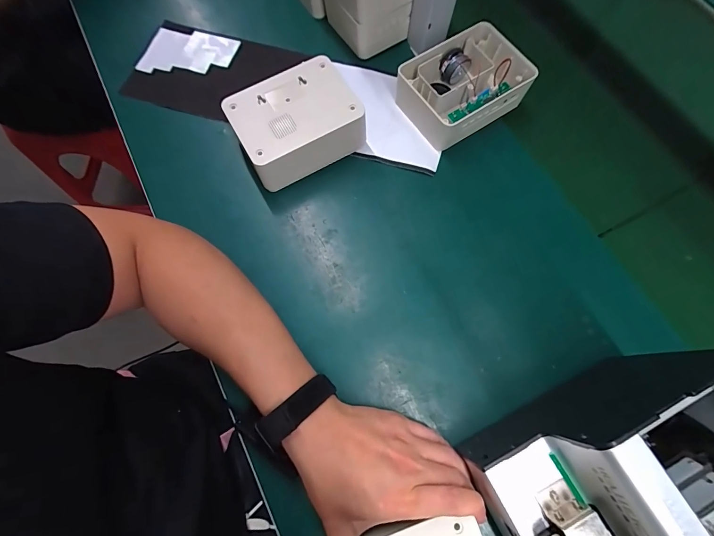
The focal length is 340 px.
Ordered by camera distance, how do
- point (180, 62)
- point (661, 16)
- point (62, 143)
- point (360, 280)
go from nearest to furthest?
point (360, 280), point (180, 62), point (661, 16), point (62, 143)

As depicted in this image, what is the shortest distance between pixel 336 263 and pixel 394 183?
12.1 cm

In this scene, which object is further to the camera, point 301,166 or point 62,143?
point 62,143

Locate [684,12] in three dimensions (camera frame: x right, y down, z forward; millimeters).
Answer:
(482, -375, 498)

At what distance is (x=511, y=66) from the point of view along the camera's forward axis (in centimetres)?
41.2

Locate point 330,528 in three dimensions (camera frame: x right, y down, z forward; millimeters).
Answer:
(-21, 201, 261)

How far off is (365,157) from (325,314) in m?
0.202

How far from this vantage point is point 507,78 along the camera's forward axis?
0.419 meters

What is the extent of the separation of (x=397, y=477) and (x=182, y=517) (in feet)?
0.716

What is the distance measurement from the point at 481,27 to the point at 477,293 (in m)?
0.334

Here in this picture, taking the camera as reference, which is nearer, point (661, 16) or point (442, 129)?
point (442, 129)

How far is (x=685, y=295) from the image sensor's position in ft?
1.244

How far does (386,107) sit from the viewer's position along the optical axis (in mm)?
442

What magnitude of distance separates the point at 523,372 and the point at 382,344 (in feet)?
0.474

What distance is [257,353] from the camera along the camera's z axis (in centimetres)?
28.2

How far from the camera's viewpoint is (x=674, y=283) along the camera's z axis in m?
0.383

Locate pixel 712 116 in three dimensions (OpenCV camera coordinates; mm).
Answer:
(504, -215, 480)

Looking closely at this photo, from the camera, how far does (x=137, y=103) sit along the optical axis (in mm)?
458

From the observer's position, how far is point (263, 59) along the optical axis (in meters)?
0.477

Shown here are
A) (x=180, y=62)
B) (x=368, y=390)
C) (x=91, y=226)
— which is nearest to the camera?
(x=91, y=226)

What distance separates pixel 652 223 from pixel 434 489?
0.399 m

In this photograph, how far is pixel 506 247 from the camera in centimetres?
39.0

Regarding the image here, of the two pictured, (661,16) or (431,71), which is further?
(661,16)
